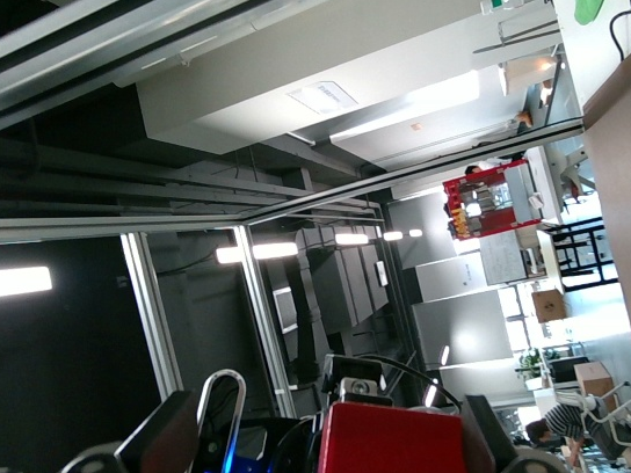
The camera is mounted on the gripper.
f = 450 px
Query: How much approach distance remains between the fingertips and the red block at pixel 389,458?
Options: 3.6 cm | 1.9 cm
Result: 3.6 cm
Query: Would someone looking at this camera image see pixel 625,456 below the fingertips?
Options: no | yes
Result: yes
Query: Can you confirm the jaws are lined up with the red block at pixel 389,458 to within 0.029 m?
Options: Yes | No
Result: No
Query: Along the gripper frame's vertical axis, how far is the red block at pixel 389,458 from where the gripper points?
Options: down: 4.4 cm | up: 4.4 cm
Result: down: 4.4 cm
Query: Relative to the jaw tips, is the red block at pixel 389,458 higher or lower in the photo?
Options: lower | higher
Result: lower
